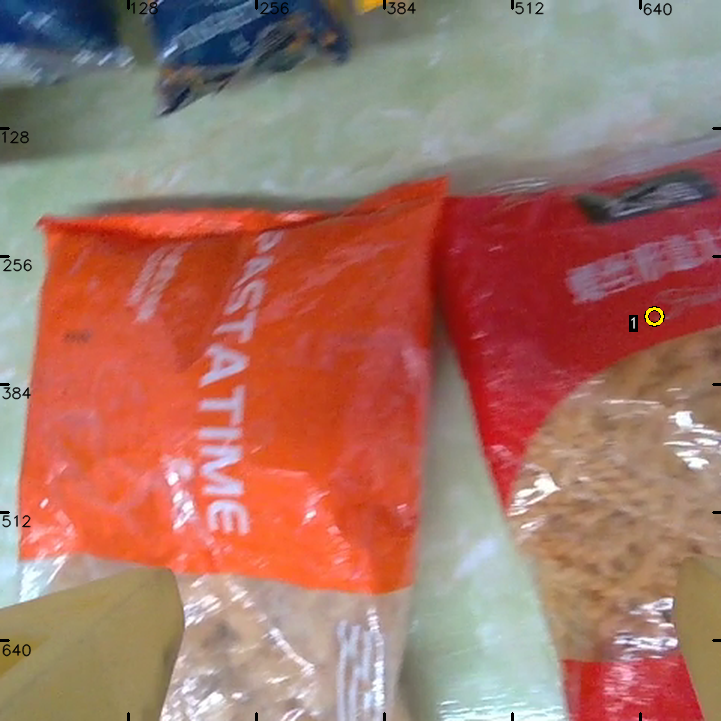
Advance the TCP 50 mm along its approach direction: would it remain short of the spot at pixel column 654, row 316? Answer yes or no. yes
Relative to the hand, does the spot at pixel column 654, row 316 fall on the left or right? right
